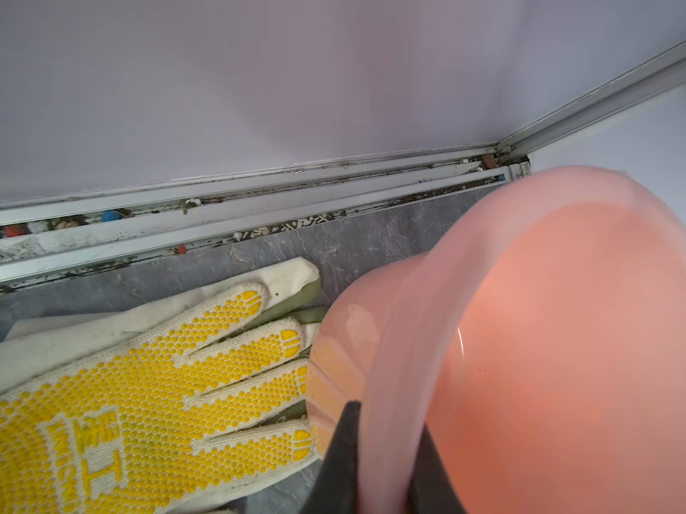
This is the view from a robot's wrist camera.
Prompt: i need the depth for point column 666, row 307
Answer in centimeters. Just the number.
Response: 12.3

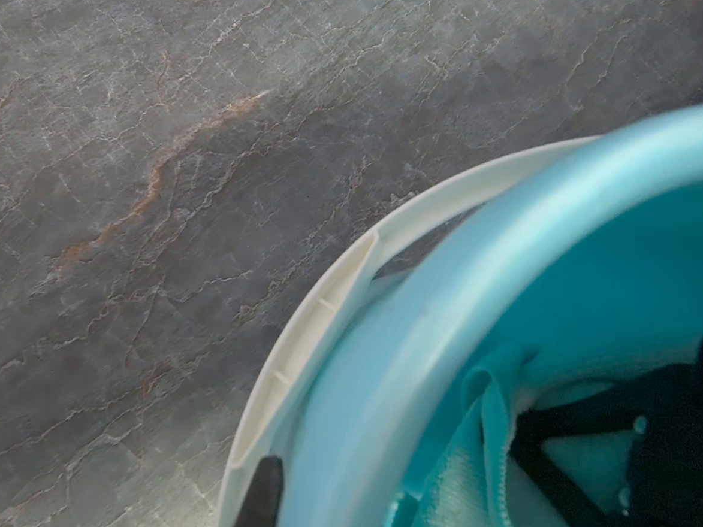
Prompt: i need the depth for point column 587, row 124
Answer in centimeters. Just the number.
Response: 34.9

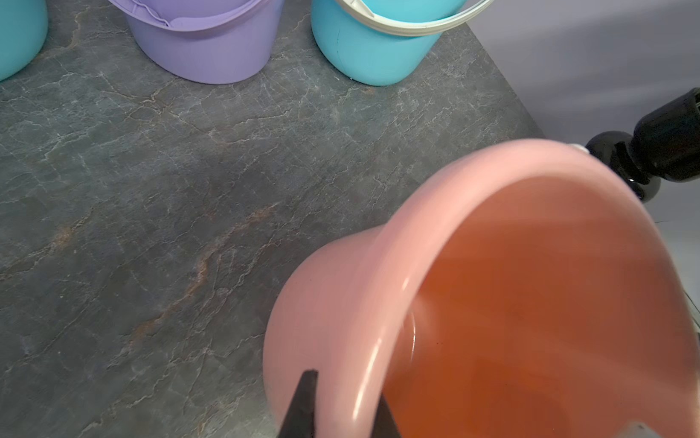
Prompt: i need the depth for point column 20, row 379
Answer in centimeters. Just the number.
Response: 18.8

